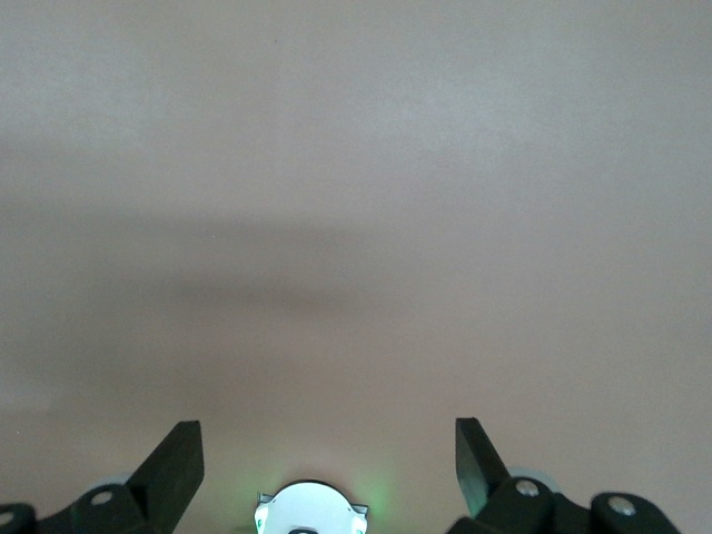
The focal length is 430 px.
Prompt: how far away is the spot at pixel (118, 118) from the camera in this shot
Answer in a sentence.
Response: I'd say 58.6 cm.

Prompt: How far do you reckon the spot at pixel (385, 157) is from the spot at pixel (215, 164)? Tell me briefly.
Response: 23.5 cm

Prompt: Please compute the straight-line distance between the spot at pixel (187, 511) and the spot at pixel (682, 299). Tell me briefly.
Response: roughly 84.6 cm

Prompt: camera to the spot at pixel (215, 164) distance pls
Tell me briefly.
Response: 59.4 cm.

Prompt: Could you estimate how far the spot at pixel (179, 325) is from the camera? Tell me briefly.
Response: Looks like 65.0 cm.

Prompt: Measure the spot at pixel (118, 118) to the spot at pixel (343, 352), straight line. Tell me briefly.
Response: About 45.6 cm, straight-line.

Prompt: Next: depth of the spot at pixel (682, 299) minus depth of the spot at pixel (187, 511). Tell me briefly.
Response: -12.4 cm, approximately.

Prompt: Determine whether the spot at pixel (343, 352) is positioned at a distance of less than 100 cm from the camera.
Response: yes

